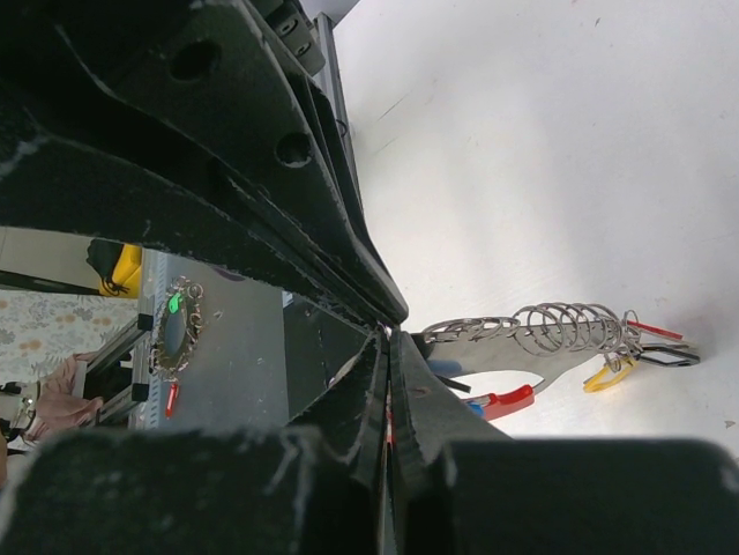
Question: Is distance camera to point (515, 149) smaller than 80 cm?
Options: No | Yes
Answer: Yes

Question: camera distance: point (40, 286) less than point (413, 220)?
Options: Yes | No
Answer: No

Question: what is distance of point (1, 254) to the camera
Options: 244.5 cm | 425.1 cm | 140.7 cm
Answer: 244.5 cm

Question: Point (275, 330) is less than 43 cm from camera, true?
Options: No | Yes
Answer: No

